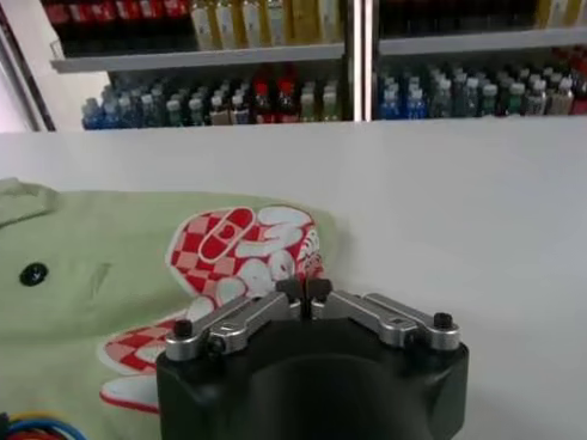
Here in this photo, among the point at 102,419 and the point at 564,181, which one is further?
the point at 564,181

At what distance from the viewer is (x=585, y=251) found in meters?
0.246

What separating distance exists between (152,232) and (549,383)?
26.6 cm

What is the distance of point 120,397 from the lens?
193mm

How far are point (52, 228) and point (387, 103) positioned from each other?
1075 mm

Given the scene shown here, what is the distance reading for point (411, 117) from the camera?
121.8cm

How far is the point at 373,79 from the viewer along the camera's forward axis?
1100mm

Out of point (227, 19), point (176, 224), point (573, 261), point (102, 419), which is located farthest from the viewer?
point (227, 19)

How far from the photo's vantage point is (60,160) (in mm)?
420

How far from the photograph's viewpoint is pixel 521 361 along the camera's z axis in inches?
7.43

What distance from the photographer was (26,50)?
1.996 metres

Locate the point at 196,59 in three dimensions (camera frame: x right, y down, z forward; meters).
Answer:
(-0.283, -0.472, 1.183)

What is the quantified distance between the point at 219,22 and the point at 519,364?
120.4cm

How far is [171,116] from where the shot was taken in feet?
4.399

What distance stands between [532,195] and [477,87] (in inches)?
41.30

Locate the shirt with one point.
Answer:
(71, 298)

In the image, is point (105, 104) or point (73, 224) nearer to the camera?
point (73, 224)

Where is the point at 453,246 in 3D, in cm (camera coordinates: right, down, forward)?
(10.8, 1.8, 26.2)
